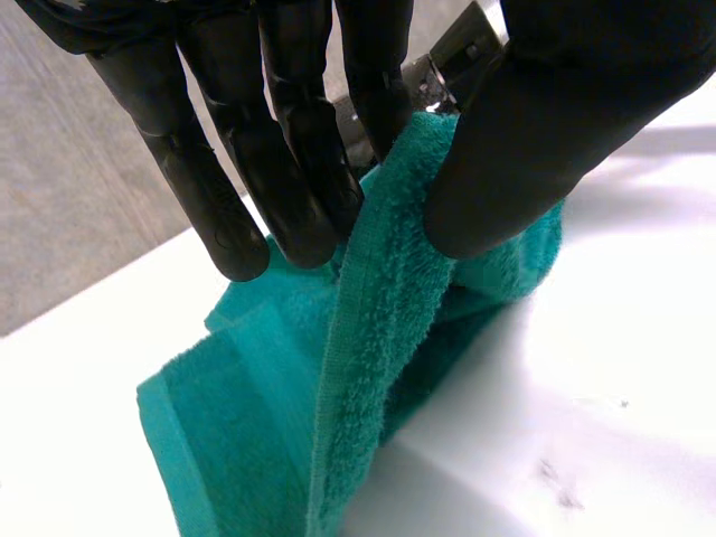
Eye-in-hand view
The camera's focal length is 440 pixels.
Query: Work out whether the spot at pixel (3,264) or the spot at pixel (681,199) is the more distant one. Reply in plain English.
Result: The spot at pixel (3,264) is the farther one.
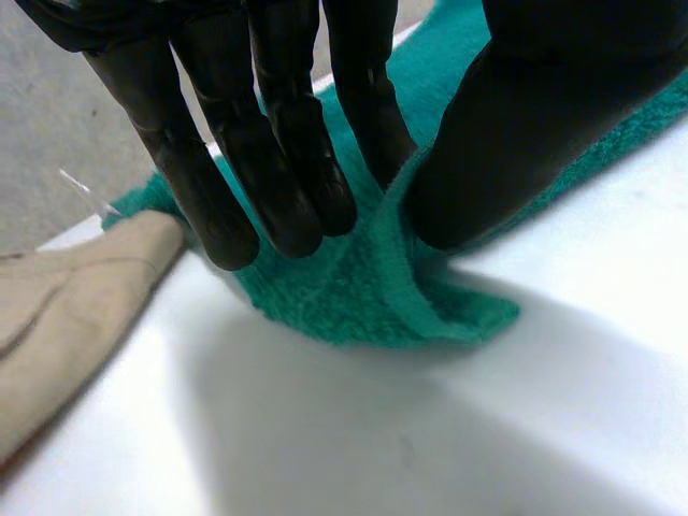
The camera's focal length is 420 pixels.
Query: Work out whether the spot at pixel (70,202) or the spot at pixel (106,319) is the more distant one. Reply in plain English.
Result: The spot at pixel (70,202) is the farther one.
